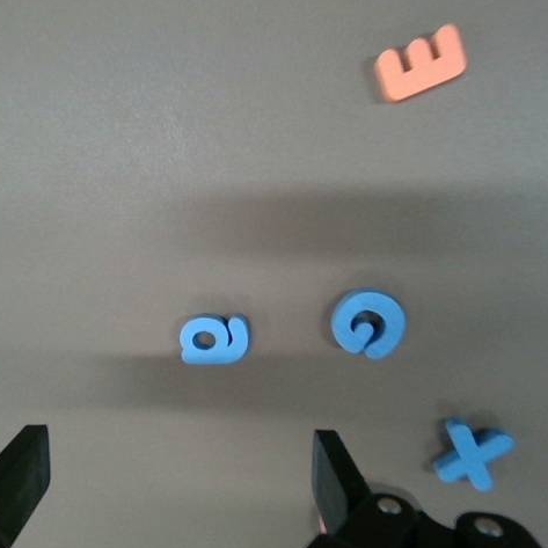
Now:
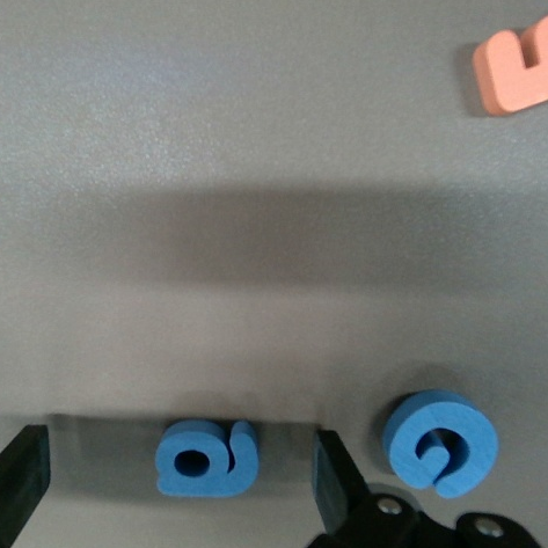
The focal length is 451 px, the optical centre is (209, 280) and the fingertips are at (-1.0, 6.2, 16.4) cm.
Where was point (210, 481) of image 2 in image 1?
[216, 352]
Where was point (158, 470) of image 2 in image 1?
[182, 346]
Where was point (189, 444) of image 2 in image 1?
[202, 327]
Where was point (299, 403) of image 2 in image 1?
[274, 299]
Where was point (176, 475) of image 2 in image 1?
[194, 349]
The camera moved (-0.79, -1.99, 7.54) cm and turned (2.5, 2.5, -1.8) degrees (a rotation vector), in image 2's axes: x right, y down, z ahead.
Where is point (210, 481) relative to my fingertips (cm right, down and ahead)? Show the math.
Match in image 1: (216, 352)
Lens distortion: small
Corrected for the turn = (216, 352) rotated by (-2.5, -2.5, 1.8) degrees = (194, 372)
Parallax in y = 372 - 481 = -109 px
Pixels from centre = 372 - 280 = 92 px
Depth = (focal length · move down - pixels from centre · move ahead) / parallax = (451 · (-1.99) - 92 · 7.54) / (-109) = (-897.49 - 693.68) / (-109) = -1591.17 / (-109) = 14.6 cm
Right of the camera = (x - centre x) · depth / focal length = (210 - 209) · 14.6 / 451 = 0.0 cm
Down from the camera = (y - centre y) · depth / focal length = (481 - 280) · 14.6 / 451 = 6.5 cm
Offset = (right, down, depth) - fingertips = (0.0, 6.5, 14.6) - (-1.0, 6.2, 16.4) = (1.0, 0.3, -1.8) cm
Between the fingers? yes
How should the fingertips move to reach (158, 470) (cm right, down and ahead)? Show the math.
Match in image 1: (182, 346)
Lens distortion: small
Corrected for the turn = (182, 346) rotated by (-2.5, -2.5, 1.8) degrees = (160, 365)
Parallax in y = 365 - 470 = -105 px
Pixels from centre = 365 - 280 = 85 px
Depth = (focal length · move down - pixels from centre · move ahead) / parallax = (451 · (-1.99) - 85 · 7.54) / (-105) = (-897.49 - 640.9) / (-105) = -1538.39 / (-105) = 14.7 cm
Right of the camera = (x - centre x) · depth / focal length = (158 - 209) · 14.7 / 451 = -1.7 cm
Down from the camera = (y - centre y) · depth / focal length = (470 - 280) · 14.7 / 451 = 6.2 cm
Offset = (right, down, depth) - fingertips = (-1.7, 6.2, 14.7) - (-1.0, 6.2, 16.4) = (-0.7, 0.0, -1.7) cm
Between the fingers? yes
